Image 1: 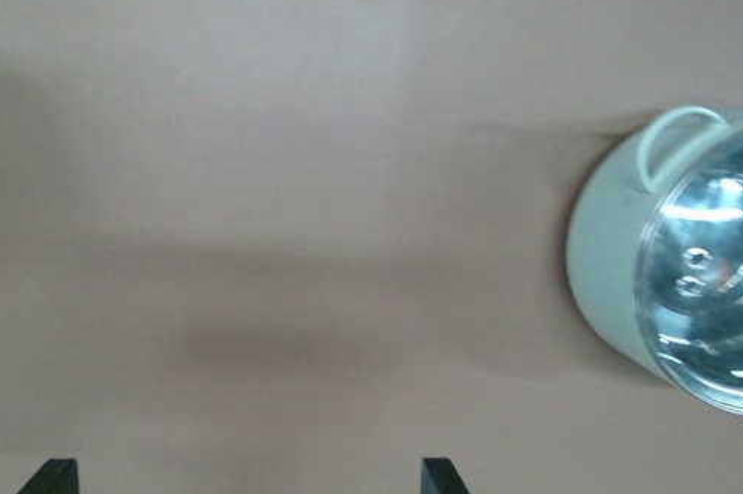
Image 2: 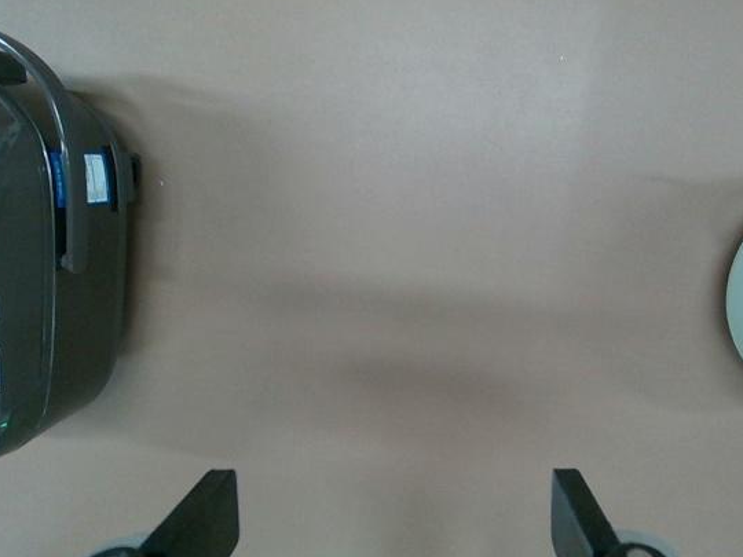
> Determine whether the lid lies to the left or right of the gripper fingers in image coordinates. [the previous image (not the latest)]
right
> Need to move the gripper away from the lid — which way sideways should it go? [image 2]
right
